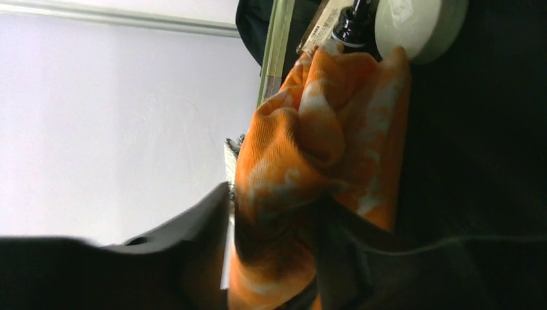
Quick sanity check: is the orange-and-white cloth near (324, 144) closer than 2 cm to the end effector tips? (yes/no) No.
